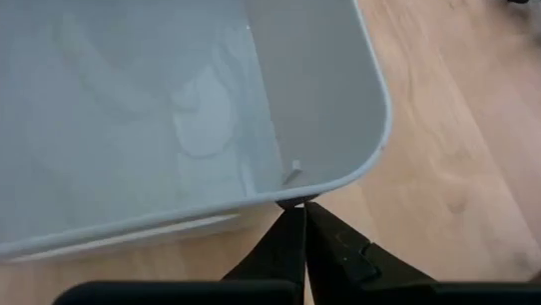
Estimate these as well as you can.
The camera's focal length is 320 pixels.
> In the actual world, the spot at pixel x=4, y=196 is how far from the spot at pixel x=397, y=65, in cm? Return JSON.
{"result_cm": 22.1}
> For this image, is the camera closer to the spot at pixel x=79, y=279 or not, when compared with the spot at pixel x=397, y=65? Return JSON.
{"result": true}
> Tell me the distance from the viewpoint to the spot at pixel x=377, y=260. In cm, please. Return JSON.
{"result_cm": 6.4}
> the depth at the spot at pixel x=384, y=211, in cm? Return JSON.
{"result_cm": 17.1}
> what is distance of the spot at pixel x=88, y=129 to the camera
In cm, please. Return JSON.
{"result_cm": 14.9}
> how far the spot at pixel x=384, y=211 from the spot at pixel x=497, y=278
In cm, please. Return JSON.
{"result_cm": 7.2}
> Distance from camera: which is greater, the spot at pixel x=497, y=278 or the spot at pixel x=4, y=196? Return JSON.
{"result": "spot at pixel x=497, y=278"}
